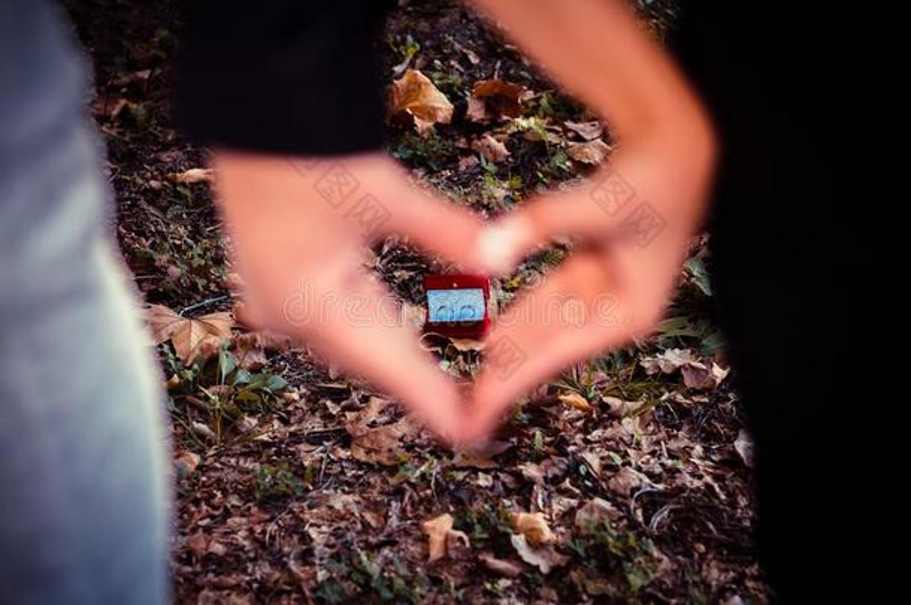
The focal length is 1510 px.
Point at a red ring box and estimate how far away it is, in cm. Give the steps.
Pixel: (457, 305)
Edges: (424, 290), (489, 318)
Size in the image = √((489 - 424)² + (318 - 290)²) = 71 px
Real size ≈ 6.3 cm
Depth = focal length · real size / size in the image = 1510 · 6.3 / 71 = 134.0 cm
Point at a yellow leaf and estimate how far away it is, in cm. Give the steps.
Pixel: (190, 330)
Edges: (150, 326), (229, 336)
Size in the image = √((229 - 150)² + (336 - 326)²) = 80 px
Real size ≈ 7.3 cm
Depth = focal length · real size / size in the image = 1510 · 7.3 / 80 = 137.8 cm
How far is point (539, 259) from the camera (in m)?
1.483
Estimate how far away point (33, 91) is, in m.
0.789
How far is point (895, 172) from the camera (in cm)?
88.8
